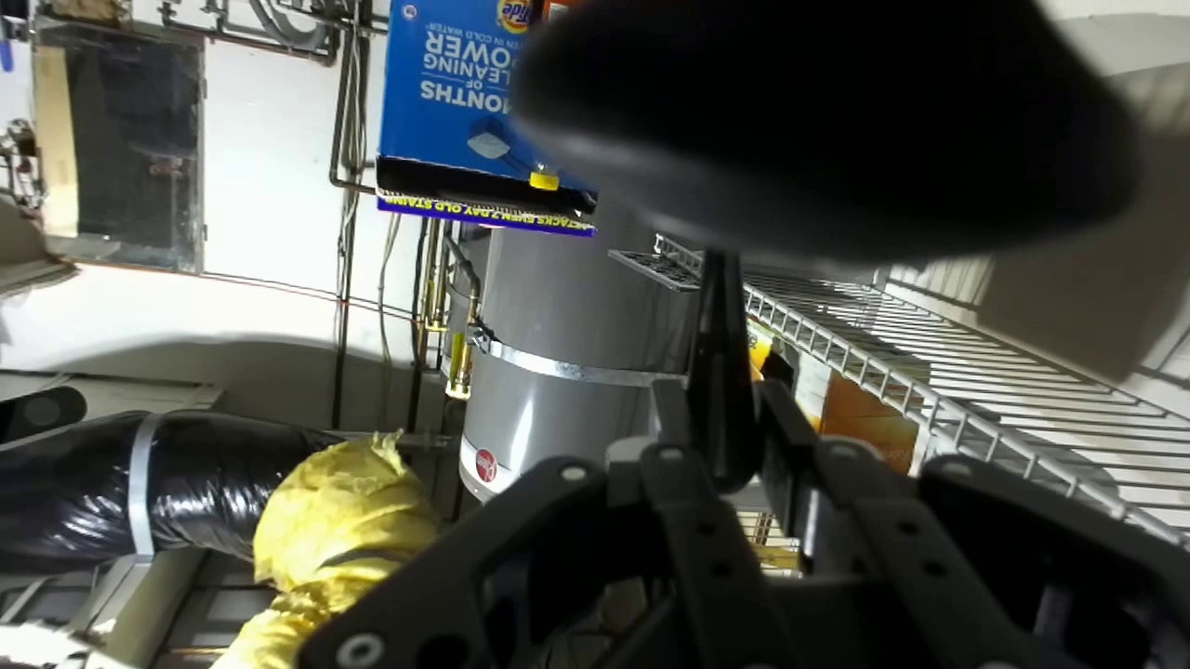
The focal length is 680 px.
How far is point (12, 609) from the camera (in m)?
1.850
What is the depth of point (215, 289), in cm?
235.9
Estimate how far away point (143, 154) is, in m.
2.223
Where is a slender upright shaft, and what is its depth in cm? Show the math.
Location: (725, 353)
Opposite edges: (689, 374), (750, 367)
Span in the image = √((750 - 689)² + (374 - 367)²) = 61 px
Physical span ≈ 1.5 cm
Distance from the camera = focal length · physical span / span in the image = 680 · 1.5 / 61 = 16.7 cm
